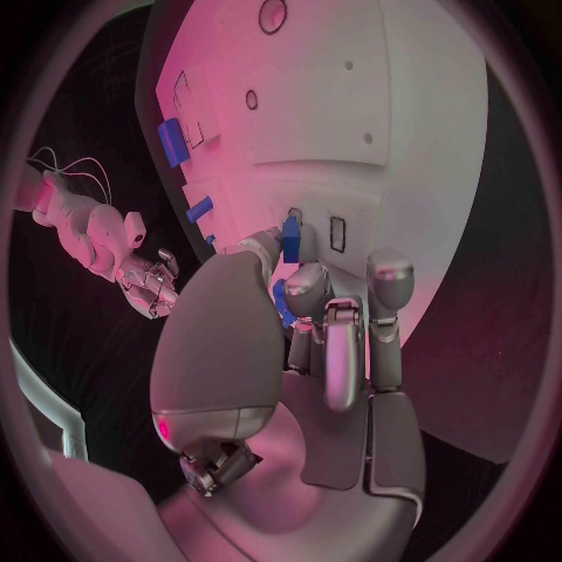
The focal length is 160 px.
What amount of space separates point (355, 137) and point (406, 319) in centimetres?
11.7

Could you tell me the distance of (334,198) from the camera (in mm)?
93

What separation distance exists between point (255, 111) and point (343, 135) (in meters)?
0.07

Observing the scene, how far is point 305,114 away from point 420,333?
0.16 m

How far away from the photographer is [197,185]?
0.20 meters

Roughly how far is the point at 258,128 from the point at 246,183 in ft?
0.19

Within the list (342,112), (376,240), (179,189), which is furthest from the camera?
(179,189)

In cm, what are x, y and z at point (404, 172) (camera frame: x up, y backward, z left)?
(4.6, -6.1, -6.4)

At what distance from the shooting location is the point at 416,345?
0.12 m

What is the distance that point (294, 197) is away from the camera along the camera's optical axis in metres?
0.11

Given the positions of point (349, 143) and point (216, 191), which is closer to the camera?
point (349, 143)

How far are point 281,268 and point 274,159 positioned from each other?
0.12m

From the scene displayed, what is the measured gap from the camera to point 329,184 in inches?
3.72

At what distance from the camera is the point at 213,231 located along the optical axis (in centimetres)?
24.8

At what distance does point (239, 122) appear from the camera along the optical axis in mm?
101

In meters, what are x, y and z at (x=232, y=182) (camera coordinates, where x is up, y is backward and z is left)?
(0.091, -0.163, 0.058)

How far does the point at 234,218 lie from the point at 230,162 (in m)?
0.07

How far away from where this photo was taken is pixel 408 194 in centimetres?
6.6

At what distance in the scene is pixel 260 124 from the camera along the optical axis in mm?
93

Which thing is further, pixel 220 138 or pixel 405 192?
pixel 220 138

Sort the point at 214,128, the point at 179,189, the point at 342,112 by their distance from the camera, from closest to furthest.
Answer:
the point at 342,112
the point at 214,128
the point at 179,189

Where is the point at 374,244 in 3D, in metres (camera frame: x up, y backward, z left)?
(0.019, -0.093, -0.060)

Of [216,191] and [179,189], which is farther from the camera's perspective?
[179,189]
